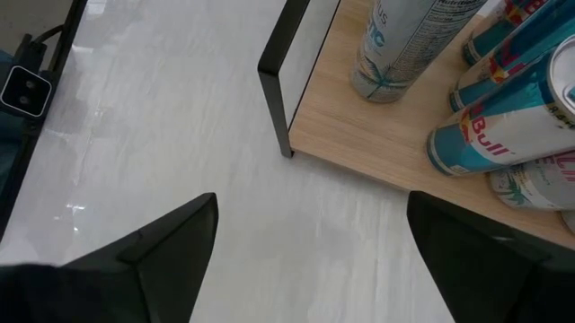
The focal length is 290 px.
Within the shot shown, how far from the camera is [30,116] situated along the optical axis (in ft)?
1.020

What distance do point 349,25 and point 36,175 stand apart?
1.234 ft

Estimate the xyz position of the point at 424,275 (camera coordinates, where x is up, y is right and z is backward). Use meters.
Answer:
(-0.112, 0.135, -0.283)

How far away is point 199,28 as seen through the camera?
1.171 feet

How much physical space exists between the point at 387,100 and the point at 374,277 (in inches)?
6.77

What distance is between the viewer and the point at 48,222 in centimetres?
30.9

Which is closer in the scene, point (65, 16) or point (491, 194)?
point (491, 194)

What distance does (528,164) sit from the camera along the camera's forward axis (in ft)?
0.680

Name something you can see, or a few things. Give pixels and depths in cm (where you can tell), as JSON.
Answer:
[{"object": "shelf", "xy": [377, 126], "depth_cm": 27.1}, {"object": "black wire rail", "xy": [273, 92]}]

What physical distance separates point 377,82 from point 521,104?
0.106 m

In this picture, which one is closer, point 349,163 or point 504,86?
point 504,86

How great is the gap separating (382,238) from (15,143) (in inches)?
16.36

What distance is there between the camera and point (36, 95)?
31.5 centimetres

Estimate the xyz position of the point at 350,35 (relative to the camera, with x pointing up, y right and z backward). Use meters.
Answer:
(0.127, 0.064, -0.291)

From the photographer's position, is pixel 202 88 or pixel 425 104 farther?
pixel 202 88

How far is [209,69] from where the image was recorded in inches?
13.53

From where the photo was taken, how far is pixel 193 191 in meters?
0.312

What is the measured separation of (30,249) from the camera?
303 millimetres
